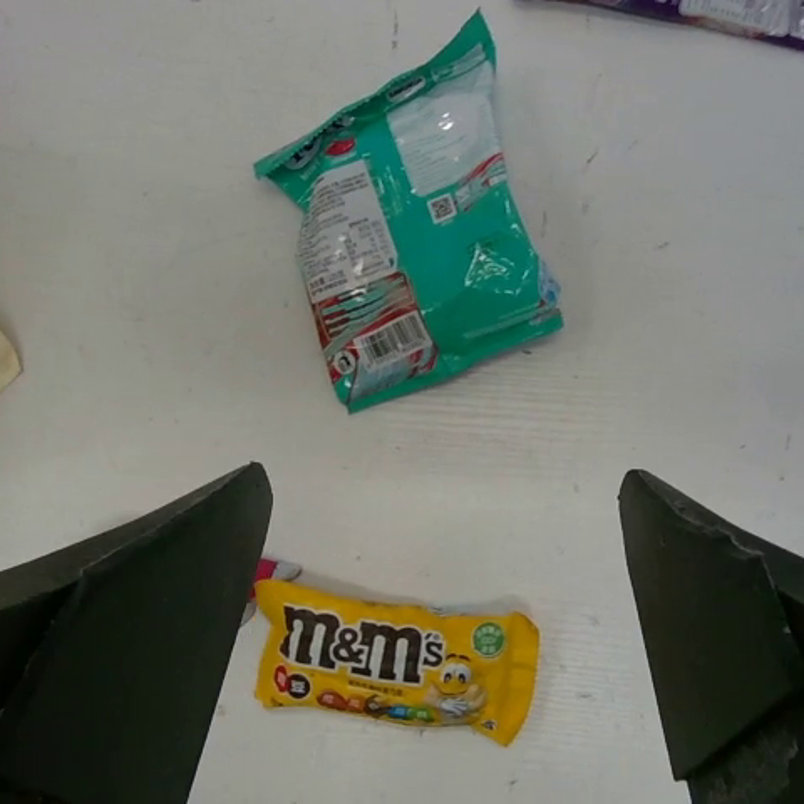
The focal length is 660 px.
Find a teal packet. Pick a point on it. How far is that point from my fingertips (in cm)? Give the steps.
Where the fingertips would meet: at (443, 485), depth ≈ 14.9 cm
Teal packet: at (427, 280), depth ≈ 31.5 cm
Ahead = object depth - fingertip depth = 31.5 - 14.9 = 16.6 cm
Right of the fingertips ≈ -1.4 cm
Down from the fingertips ≈ -8.0 cm
Straight-line distance = √(ahead² + right² + down²) = √(16.6² + (-1.4)² + (-8.0)²) = 18.5 cm
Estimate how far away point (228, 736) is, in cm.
32.1
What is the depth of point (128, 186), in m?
0.35
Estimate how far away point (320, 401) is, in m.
0.34
